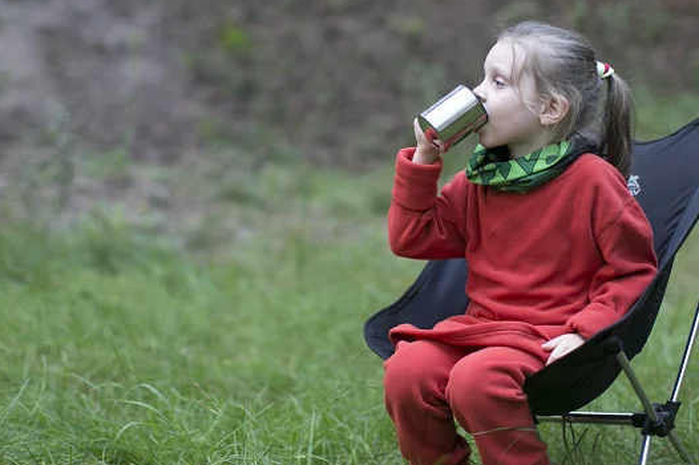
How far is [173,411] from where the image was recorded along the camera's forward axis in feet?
9.51

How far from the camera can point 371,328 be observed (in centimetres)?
250

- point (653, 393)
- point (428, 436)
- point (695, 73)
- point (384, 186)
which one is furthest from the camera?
point (695, 73)

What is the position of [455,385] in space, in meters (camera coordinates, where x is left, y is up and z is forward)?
(-0.22, -0.31, 2.18)

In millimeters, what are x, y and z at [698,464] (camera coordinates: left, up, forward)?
(-873, -580, 2662)

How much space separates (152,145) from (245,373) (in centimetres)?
346

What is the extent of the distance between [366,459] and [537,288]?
691 millimetres

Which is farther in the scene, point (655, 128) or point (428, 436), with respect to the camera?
point (655, 128)

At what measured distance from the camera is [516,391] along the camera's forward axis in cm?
213

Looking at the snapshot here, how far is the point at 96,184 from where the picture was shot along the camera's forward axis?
5928 mm

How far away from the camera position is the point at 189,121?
6948 millimetres

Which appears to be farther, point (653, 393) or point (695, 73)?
point (695, 73)

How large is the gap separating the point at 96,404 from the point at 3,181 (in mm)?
3165

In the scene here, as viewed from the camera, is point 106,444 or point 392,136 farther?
point 392,136

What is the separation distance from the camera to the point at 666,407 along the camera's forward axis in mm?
2319

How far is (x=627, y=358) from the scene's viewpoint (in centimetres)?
222

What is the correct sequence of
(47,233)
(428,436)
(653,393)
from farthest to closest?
1. (47,233)
2. (653,393)
3. (428,436)

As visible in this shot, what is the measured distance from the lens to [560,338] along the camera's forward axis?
219cm

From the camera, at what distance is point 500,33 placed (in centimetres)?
247

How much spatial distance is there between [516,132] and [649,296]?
46 centimetres

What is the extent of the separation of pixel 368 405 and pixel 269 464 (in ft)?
1.90

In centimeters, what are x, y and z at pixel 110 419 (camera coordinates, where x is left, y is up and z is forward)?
(64, -50, 287)

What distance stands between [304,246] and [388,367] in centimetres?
281
